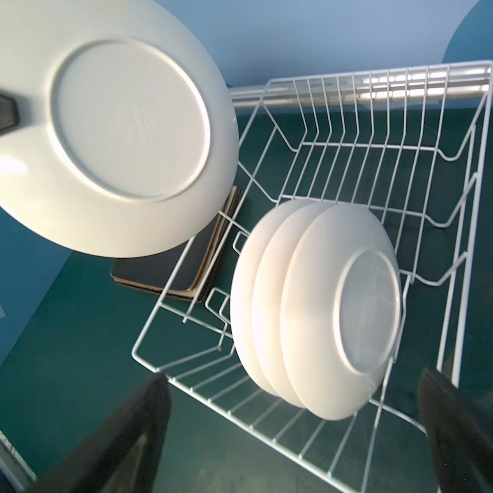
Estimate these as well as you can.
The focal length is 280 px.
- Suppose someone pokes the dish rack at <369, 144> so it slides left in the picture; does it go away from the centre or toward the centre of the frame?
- Toward the centre.
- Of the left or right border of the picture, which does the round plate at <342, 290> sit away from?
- Left.
